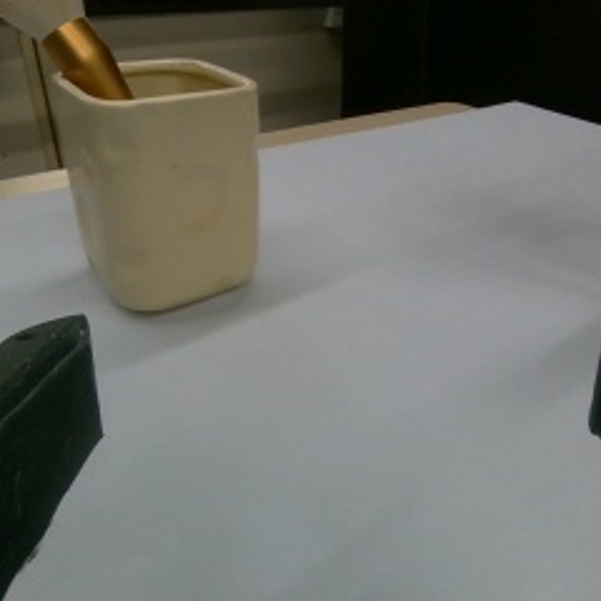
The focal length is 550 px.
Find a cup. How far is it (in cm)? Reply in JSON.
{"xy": [159, 148], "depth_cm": 23.3}
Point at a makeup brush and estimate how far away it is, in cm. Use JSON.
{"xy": [93, 73], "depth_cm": 25.2}
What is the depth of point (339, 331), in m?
0.277
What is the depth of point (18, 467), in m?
0.066
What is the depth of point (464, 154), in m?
0.516
